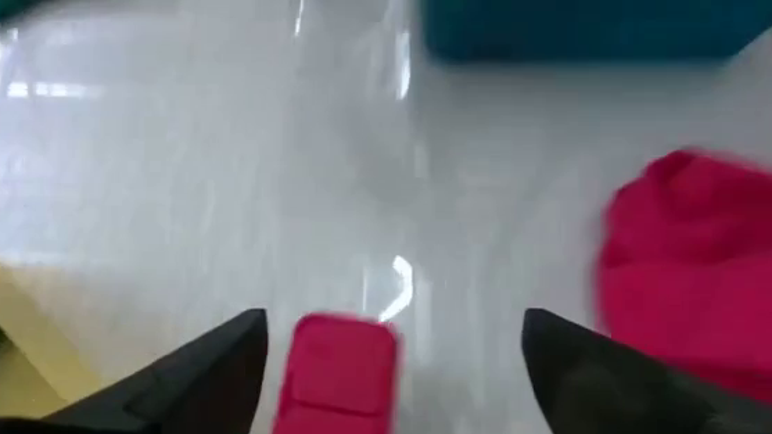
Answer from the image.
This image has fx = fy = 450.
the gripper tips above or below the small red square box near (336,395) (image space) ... above
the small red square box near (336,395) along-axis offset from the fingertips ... 6 cm
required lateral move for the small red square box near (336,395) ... left
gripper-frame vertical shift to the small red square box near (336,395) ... down by 6 cm
